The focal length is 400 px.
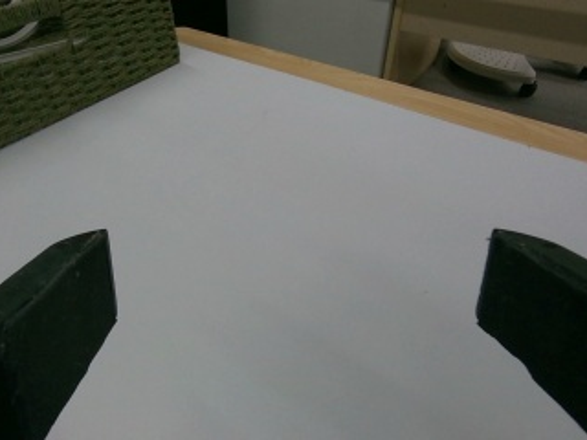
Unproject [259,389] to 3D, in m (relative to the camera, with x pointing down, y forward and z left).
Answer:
(0.095, 0.223, 0.019)

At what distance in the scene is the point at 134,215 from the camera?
32.2cm

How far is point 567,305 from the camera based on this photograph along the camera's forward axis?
0.07 m

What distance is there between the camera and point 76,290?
0.239 feet

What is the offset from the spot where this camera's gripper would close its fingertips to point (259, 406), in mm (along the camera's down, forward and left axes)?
(95, 103, 18)

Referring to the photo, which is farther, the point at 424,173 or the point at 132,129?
the point at 132,129

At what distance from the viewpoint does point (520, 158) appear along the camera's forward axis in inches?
15.13

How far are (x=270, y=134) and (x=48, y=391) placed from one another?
364 millimetres

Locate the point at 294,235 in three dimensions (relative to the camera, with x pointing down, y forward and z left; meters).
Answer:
(0.012, 0.309, 0.000)

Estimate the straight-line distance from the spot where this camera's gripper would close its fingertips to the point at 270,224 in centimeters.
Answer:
20.6

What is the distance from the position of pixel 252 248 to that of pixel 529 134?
0.34m

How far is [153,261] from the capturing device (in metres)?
0.29

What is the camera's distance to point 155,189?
346 millimetres

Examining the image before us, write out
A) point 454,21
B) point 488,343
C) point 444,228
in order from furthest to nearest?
point 454,21, point 444,228, point 488,343

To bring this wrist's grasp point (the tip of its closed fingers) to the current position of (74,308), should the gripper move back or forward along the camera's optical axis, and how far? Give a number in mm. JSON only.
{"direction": "back", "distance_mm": 40}

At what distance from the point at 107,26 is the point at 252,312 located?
380 mm

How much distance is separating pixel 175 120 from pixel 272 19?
4.487 feet

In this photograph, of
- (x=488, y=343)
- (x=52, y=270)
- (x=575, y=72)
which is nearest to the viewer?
(x=52, y=270)

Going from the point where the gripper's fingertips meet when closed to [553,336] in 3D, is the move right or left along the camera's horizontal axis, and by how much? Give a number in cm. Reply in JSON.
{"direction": "right", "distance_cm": 4.9}

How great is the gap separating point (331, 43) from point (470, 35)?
0.48m

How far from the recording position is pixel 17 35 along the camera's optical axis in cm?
36.3

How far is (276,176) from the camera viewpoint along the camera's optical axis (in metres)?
0.36

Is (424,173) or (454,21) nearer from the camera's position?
(424,173)

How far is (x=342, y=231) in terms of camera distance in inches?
12.35

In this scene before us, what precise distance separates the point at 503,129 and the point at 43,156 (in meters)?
0.49

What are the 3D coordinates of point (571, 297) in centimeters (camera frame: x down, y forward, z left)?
(1.4, 7.4, -4.9)

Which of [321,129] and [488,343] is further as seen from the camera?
[321,129]
